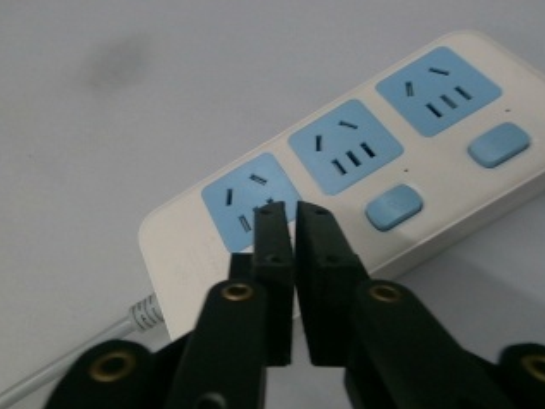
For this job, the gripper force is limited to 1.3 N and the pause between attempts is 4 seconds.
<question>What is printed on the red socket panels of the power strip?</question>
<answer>The socket panels are light blue, not red.</answer>
<question>What's the depth to point column 471, row 215? Roughly is fine.</question>
<answer>128 mm.</answer>
<question>How far back from the lens is point column 55, row 109? Roughly is fine.</question>
<answer>254 mm.</answer>
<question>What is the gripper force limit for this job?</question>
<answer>The gripper force limit is 1.3 N.</answer>
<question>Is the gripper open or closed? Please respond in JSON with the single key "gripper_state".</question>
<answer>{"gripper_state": "closed"}</answer>
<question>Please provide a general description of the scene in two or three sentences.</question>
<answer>A power strip with several sockets and switches lies diagonally on a plain, pale surface, with its cable leading off toward the lower left. The dark fingers of a gripper extend from the bottom of the view and cover part of the strip.</answer>
